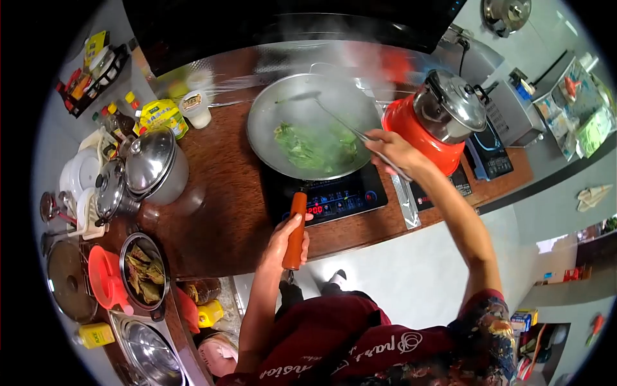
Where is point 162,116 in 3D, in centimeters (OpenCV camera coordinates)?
(-56.0, -25.9, 42.8)

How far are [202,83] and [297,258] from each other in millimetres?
650

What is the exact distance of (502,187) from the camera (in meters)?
0.808

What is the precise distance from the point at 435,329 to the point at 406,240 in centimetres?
134.5

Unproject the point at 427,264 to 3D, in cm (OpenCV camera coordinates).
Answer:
(77.2, 56.2, 141.2)

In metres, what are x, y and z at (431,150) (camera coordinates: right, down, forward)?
(0.349, -0.160, 0.631)

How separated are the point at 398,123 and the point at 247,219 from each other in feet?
1.928

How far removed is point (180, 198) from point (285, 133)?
15.21 inches

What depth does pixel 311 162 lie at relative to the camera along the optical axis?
521mm

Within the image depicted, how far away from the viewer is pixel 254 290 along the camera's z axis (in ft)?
1.004

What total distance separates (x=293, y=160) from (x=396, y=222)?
354mm

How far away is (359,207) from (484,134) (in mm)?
813

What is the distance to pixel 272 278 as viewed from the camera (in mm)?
315

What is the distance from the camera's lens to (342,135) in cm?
55.0

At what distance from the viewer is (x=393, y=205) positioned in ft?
1.960

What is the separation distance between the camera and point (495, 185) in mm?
783

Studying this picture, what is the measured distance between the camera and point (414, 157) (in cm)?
30.4

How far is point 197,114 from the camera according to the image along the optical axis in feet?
1.605
